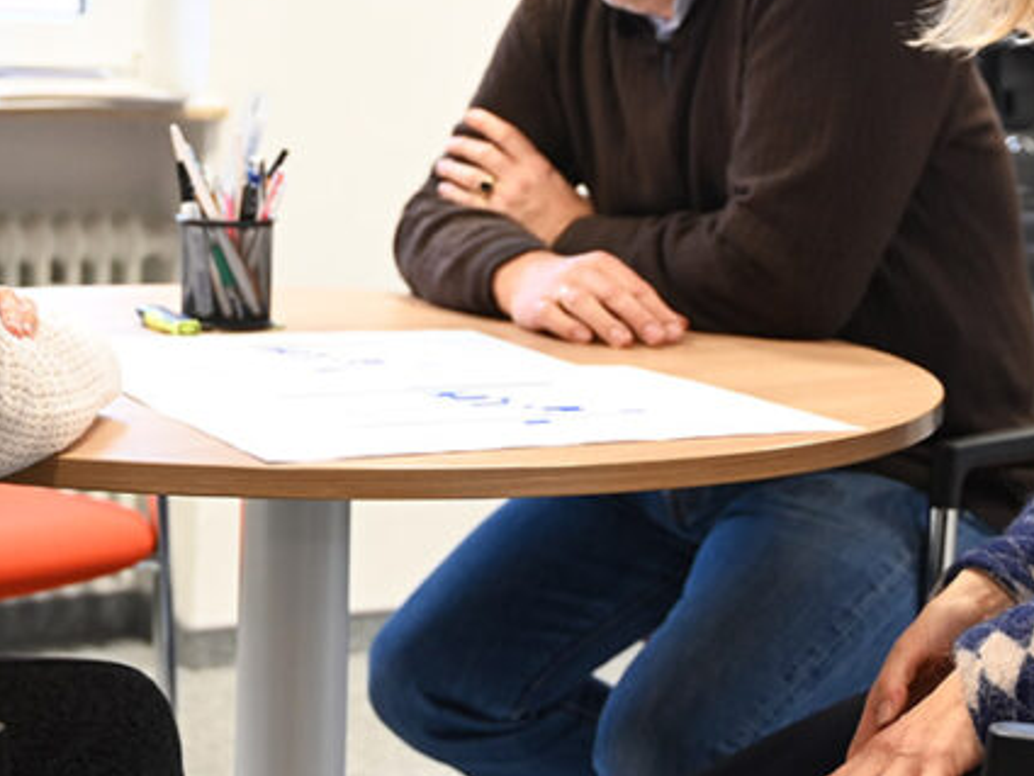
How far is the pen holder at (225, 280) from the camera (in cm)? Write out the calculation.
Edges: (226, 219), (225, 331)
Actual size ≈ 9.8 cm
Size in the image = √((226 - 225)² + (331 - 219)²) = 112 px
Focal length ≈ 1990 px
Distance from the camera = focal length · actual size / size in the image = 1990 · 9.8 / 112 = 174.1 cm
